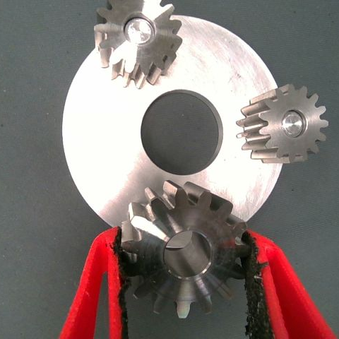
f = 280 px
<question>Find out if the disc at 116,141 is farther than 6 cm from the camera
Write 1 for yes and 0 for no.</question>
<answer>1</answer>
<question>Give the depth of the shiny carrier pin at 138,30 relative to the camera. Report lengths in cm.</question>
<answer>Roughly 12.3 cm.</answer>
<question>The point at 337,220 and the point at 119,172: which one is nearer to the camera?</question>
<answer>The point at 119,172.</answer>
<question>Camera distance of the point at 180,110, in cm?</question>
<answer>Roughly 16.2 cm.</answer>
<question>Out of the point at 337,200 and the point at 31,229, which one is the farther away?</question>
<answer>The point at 337,200.</answer>
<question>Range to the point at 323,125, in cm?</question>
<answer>Roughly 14.6 cm.</answer>
